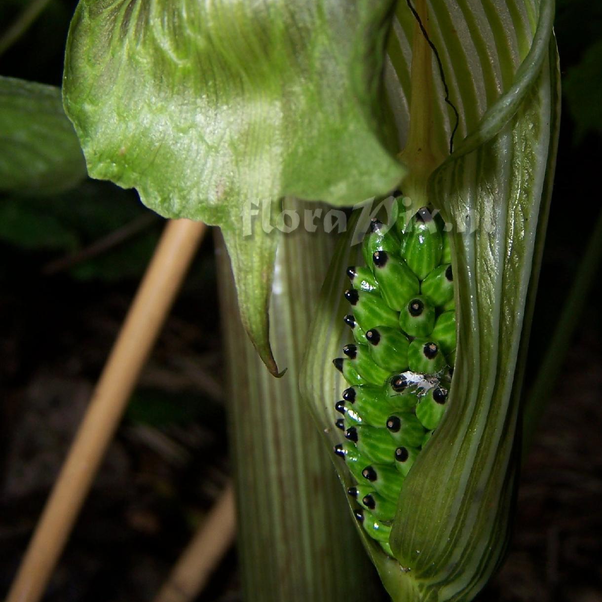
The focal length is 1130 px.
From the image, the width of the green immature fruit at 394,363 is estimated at 1.3cm.
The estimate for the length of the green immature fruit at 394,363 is 3.7cm.
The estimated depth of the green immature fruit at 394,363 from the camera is 12.6cm.
